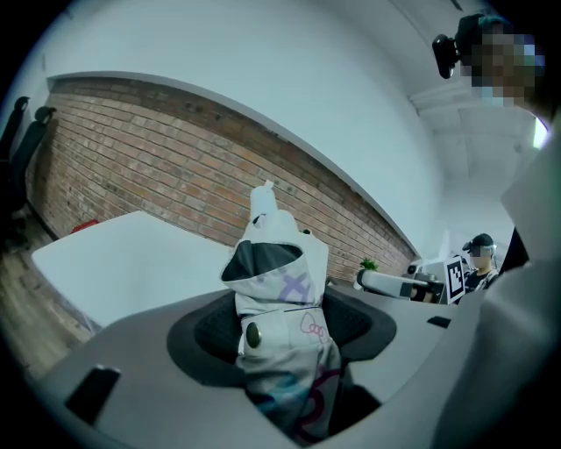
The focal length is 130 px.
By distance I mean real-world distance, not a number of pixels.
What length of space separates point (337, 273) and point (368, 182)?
75.5 centimetres

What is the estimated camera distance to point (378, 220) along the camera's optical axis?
1.054 metres

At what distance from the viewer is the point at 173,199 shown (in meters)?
0.572

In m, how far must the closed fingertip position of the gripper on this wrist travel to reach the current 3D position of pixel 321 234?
0.825

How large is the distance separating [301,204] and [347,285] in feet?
2.544

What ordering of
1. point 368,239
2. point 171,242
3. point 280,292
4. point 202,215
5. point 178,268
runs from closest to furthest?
point 280,292, point 178,268, point 171,242, point 202,215, point 368,239

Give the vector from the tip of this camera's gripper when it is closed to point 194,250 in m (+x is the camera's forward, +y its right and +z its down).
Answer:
(0.411, -0.393, 0.066)

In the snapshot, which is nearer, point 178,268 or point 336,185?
point 178,268

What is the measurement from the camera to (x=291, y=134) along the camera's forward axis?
1.839 feet

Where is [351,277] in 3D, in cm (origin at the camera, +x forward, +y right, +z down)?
(112.5, 66.6, 51.5)

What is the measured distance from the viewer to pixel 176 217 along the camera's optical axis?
0.597 meters

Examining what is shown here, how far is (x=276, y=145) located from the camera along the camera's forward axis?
65.9 centimetres

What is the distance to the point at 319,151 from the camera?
0.599 m

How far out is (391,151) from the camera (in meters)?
0.745

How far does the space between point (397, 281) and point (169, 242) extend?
721 millimetres

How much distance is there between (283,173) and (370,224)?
0.880 m

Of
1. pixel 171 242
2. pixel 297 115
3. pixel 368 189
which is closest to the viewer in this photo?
pixel 171 242

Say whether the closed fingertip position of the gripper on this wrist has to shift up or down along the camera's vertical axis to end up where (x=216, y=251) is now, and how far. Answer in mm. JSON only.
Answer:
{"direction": "down", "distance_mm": 84}

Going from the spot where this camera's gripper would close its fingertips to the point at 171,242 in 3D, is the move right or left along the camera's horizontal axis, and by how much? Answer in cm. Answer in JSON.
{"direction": "left", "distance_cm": 48.2}

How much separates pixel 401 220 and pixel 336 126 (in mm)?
1021

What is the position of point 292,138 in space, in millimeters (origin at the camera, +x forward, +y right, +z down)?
(586, 56, -422)

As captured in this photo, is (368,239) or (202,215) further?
(368,239)

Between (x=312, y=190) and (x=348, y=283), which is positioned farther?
(x=348, y=283)

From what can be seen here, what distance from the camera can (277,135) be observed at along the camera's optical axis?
0.644 meters

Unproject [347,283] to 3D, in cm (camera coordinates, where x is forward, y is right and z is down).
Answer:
(100.2, 56.6, 51.3)

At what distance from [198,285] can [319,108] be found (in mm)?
929

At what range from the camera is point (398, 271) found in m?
1.514
